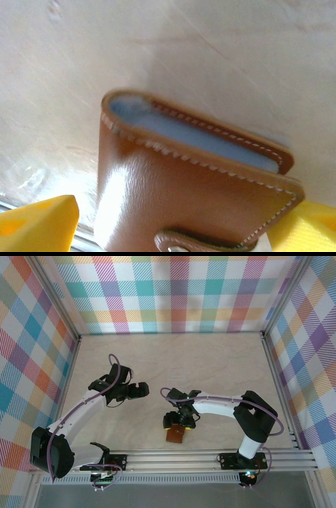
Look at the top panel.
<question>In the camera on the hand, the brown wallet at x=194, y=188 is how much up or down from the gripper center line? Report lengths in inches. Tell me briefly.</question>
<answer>Approximately 0.9 inches up.</answer>
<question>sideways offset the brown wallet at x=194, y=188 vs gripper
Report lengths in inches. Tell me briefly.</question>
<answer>Roughly 0.3 inches right.</answer>
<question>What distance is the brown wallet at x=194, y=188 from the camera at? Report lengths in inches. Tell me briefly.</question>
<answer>Roughly 2.7 inches from the viewpoint.</answer>
